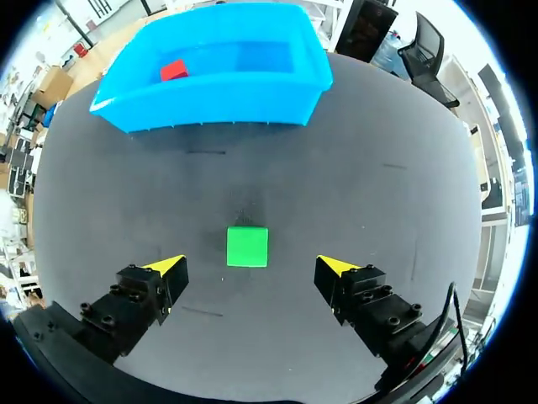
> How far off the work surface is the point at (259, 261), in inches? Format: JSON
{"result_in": 1.1}
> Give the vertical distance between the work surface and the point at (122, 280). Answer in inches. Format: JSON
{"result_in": 3.7}
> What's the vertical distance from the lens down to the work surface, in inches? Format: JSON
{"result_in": 6.0}
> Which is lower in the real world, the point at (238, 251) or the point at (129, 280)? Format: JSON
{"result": "point at (238, 251)"}
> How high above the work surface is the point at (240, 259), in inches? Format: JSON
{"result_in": 1.1}
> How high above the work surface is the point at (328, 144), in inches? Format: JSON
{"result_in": 0.0}
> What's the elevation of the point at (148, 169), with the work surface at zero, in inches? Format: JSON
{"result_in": 0.0}
